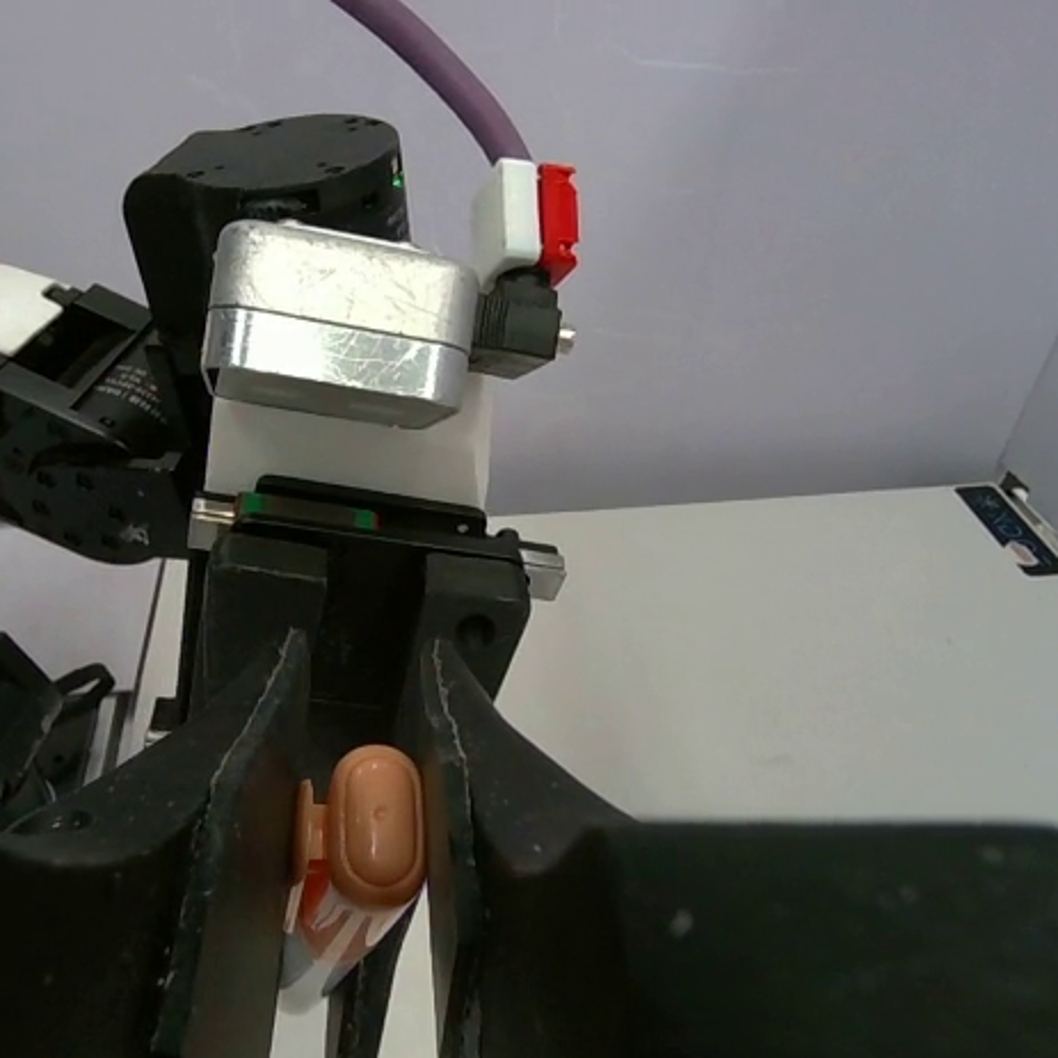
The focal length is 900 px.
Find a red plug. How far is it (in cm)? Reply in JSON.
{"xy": [551, 211], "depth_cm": 14.9}
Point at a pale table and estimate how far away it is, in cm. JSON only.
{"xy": [814, 663], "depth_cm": 57.8}
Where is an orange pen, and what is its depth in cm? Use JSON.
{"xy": [371, 835], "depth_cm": 11.8}
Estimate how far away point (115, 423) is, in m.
0.246
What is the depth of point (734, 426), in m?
0.766
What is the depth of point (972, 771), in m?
0.516
